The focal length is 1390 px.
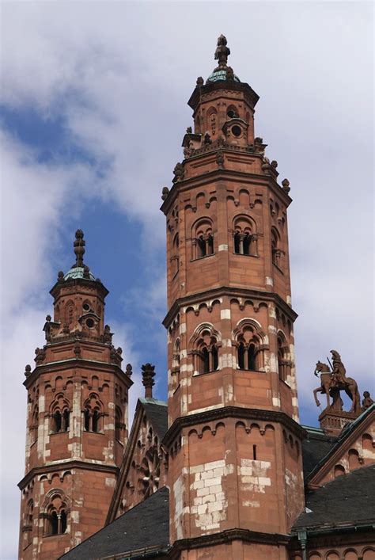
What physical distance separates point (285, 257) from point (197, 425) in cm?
768

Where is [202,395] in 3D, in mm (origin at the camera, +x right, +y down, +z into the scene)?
(461, 3640, 43688)

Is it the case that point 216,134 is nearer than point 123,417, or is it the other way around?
point 216,134

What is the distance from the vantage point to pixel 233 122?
49625mm

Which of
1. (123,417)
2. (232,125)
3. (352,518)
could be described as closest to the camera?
(352,518)

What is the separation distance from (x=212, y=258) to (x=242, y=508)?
351 inches

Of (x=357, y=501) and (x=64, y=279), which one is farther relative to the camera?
(x=64, y=279)

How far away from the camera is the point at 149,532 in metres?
45.2

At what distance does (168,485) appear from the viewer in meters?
49.9

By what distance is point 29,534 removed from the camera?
182ft

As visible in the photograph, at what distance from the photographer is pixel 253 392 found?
43469 mm

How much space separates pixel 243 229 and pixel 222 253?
4.76ft

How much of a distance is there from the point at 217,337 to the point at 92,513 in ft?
46.4

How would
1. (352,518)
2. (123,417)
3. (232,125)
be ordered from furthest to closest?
(123,417)
(232,125)
(352,518)

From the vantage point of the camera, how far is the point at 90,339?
192ft

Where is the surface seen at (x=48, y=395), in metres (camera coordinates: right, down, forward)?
(-5.73, 4.77, 57.22)

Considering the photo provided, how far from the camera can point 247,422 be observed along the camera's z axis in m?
42.8

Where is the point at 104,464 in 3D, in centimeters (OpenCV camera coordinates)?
(-340, 750, 5641)

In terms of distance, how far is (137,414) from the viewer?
2239 inches

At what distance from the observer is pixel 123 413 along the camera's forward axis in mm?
58531

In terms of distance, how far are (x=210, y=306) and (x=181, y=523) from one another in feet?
23.7

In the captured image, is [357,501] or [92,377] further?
[92,377]

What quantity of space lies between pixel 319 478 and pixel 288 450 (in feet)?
8.24
